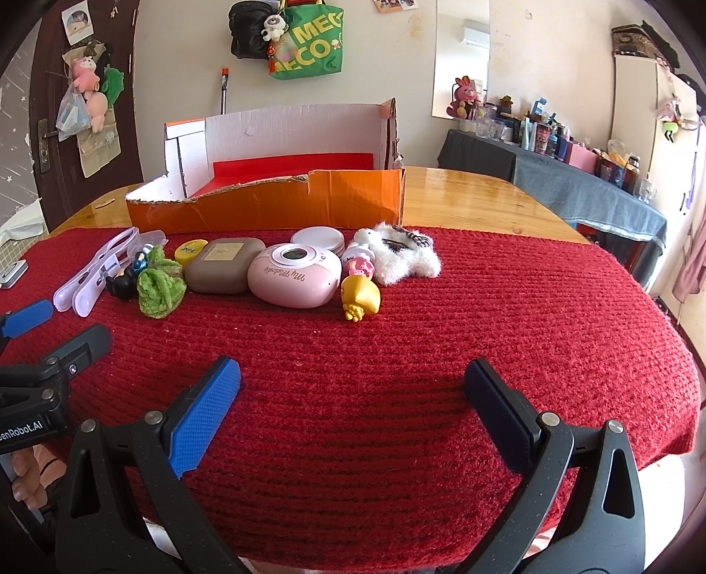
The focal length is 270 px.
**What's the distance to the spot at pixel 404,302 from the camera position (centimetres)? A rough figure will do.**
About 15 cm from the camera.

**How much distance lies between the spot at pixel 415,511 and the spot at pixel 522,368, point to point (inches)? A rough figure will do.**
Roughly 3 in in a straight line.

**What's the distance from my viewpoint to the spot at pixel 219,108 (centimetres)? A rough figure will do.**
Maybe 110 cm.

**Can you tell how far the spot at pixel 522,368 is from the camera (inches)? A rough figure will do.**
About 4 in from the camera.

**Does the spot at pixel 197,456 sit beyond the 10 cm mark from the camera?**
nope

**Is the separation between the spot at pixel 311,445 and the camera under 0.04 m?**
nope

